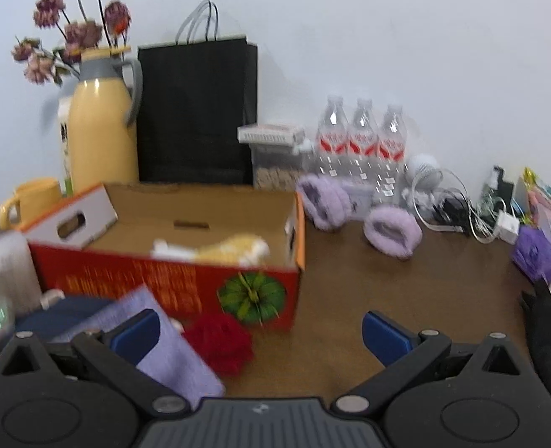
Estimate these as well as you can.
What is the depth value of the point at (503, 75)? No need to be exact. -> 52 cm
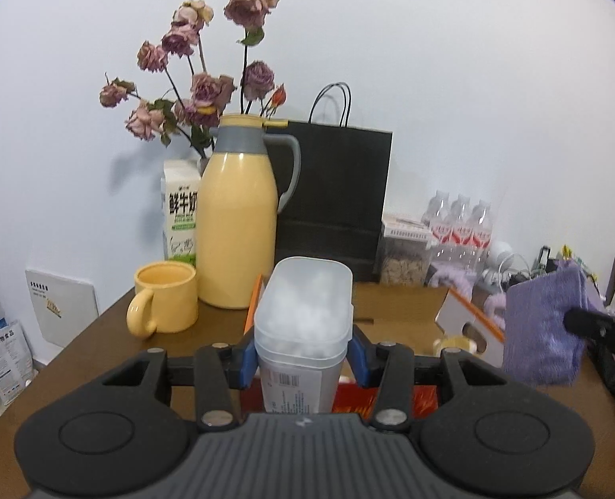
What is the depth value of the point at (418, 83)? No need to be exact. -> 59 cm
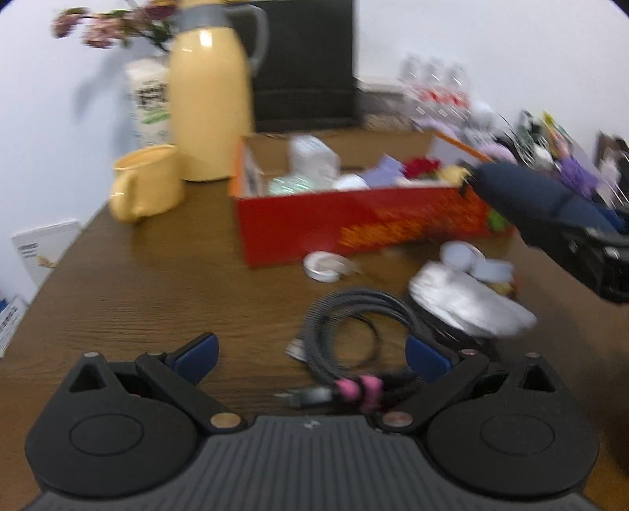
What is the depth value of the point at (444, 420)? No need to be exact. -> 6 cm
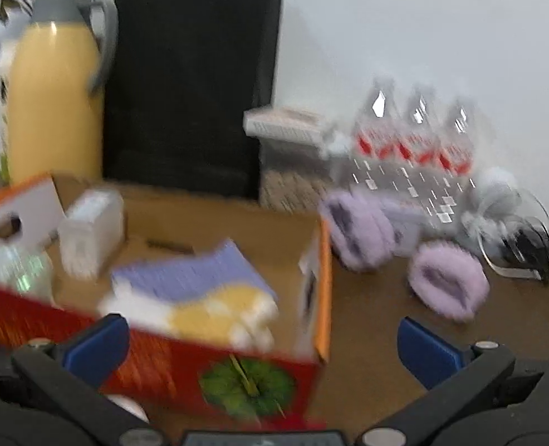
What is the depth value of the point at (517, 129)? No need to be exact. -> 57 cm
